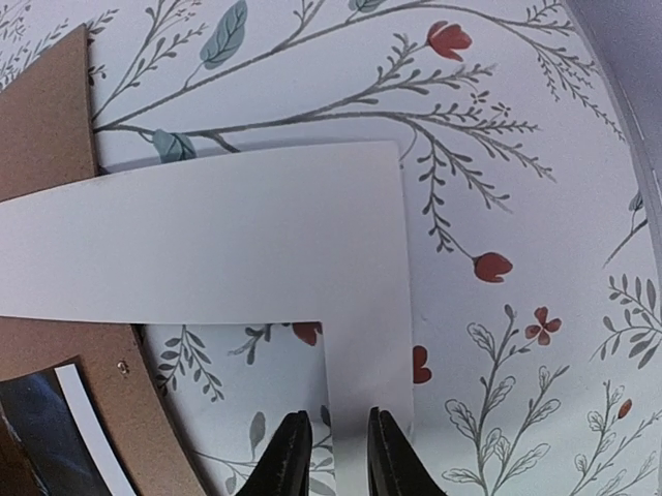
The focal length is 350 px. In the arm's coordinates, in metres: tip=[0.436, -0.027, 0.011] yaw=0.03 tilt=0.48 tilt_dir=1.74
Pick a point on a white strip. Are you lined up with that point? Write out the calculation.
White strip: pixel (77, 398)
Going straight down, the gripper lands at: (338, 418)
Gap right in the picture ≈ -0.101 m
Gap up in the picture ≈ -0.003 m
Picture right, in the arm's axes = (cos(yaw), sin(yaw)) = (cos(0.03), sin(0.03)) = (1.000, 0.030)
Picture up, in the arm's axes = (-sin(yaw), cos(yaw)) = (-0.030, 1.000)
Move = gap right · picture right + gap up · picture up = -0.101 · (1.000, 0.030) + (-0.003) · (-0.030, 1.000) = (-0.101, -0.006) m
New position = tip + move = (0.436, -0.027) + (-0.101, -0.006) = (0.335, -0.033) m
Distance to move = √((-0.101)² + (-0.006)²) = 0.101 m
Lined up (within 0.02 m)? 0.101 ≥ 0.02, so no
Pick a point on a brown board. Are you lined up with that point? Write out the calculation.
Brown board: pixel (47, 138)
Going straight down, the gripper lands at: (338, 418)
Gap right in the picture ≈ -0.117 m
Gap up in the picture ≈ 0.101 m
Picture right, in the arm's axes = (cos(yaw), sin(yaw)) = (cos(0.03), sin(0.03)) = (1.000, 0.030)
Picture up, in the arm's axes = (-sin(yaw), cos(yaw)) = (-0.030, 1.000)
Move = gap right · picture right + gap up · picture up = -0.117 · (1.000, 0.030) + 0.101 · (-0.030, 1.000) = (-0.120, 0.097) m
New position = tip + move = (0.436, -0.027) + (-0.120, 0.097) = (0.316, 0.070) m
Distance to move = √((-0.120)² + 0.097²) = 0.154 m
Lined up (within 0.02 m)? 0.154 ≥ 0.02, so no
